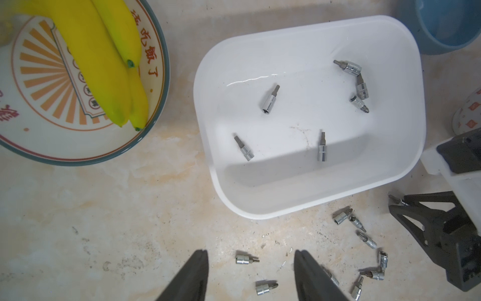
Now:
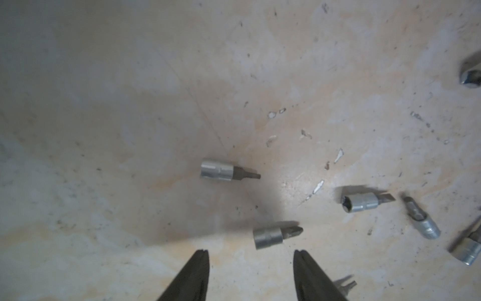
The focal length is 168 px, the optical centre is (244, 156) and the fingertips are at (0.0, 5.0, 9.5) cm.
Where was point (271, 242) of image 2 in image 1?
[264, 291]
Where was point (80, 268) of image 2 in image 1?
out of view
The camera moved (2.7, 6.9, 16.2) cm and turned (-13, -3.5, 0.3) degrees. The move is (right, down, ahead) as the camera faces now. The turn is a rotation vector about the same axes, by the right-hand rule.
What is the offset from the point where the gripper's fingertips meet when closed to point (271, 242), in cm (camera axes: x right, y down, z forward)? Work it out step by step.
Same point in image 1: (264, 291)
Lens distortion: small
Without the rotation = (264, 291) rotated by (13, 3.5, -0.3) degrees = (272, 238)
Parallax in y = 238 - 242 = -4 px, too small to triangulate
Estimated depth ≈ 10.5 cm
Right of the camera ≈ 1.7 cm
Down from the camera ≈ 5.0 cm
Offset = (right, down, depth) - fingertips = (1.7, 5.0, 10.5) - (0.0, 5.0, 9.5) = (1.7, 0.0, 1.0) cm
Between the fingers? maybe
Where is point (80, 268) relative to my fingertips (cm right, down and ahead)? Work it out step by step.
Same point in image 1: out of view, so can't triangulate
Estimated depth ≈ 10.8 cm
Right of the camera ≈ -10.6 cm
Down from the camera ≈ 6.7 cm
Offset = (right, down, depth) - fingertips = (-10.6, 6.7, 10.8) - (0.0, 5.0, 9.5) = (-10.6, 1.7, 1.3) cm
Between the fingers? no
